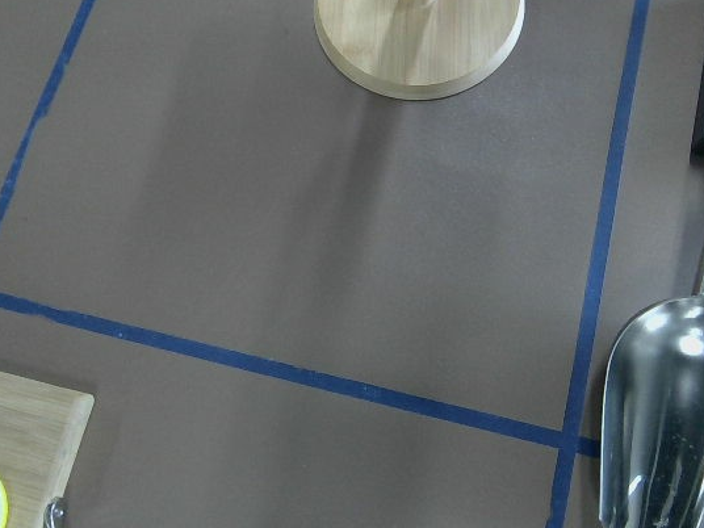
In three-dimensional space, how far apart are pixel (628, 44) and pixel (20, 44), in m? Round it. 0.44 metres
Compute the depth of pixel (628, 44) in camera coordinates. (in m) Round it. 0.42 metres
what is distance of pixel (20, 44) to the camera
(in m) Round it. 0.46 metres
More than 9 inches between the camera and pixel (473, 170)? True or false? true
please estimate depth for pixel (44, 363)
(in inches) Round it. 16 inches
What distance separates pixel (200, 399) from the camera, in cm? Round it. 39 centimetres
